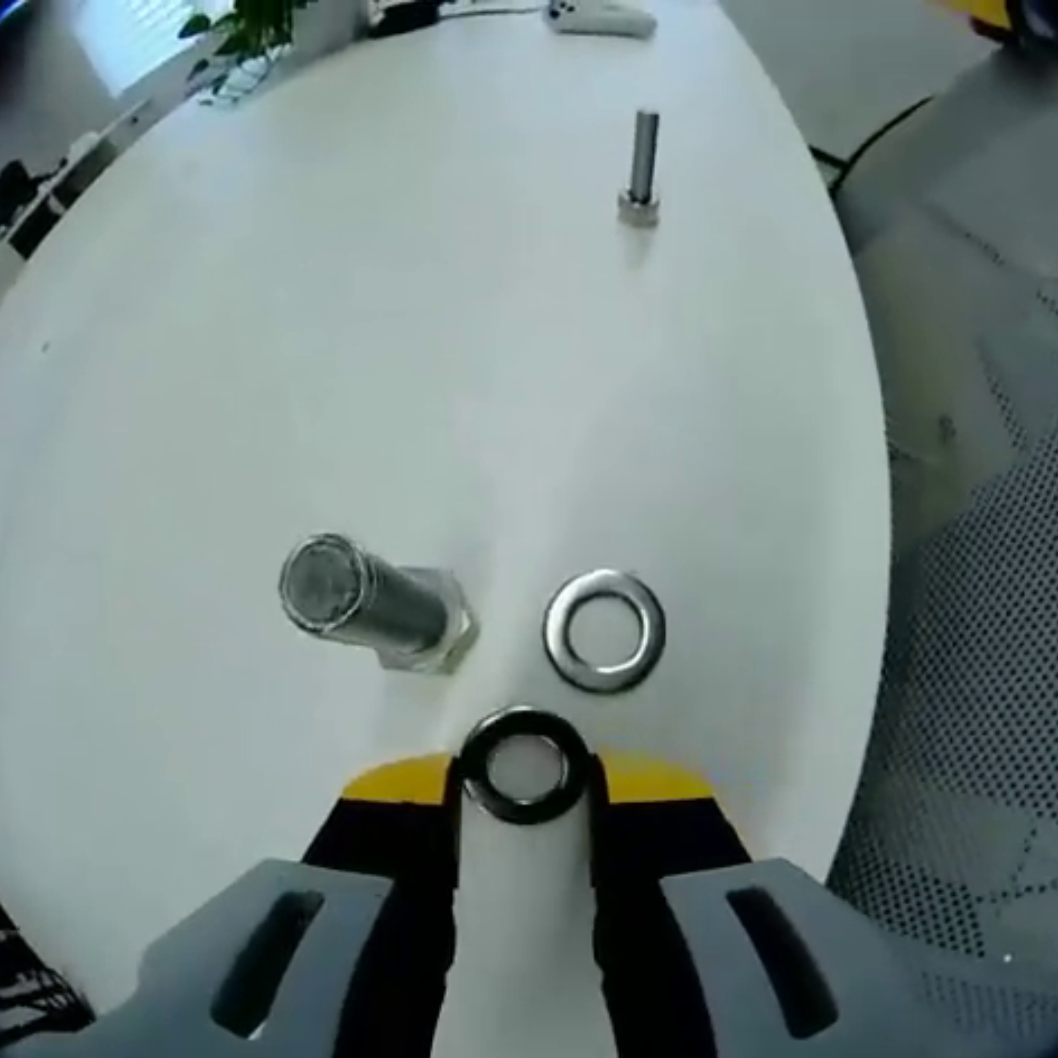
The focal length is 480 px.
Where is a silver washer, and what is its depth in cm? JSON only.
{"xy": [599, 583], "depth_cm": 14.5}
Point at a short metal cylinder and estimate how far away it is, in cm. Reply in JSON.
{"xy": [344, 595], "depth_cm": 8.0}
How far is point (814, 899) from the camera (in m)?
0.045
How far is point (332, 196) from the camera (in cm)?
21.9
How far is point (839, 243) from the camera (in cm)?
17.8
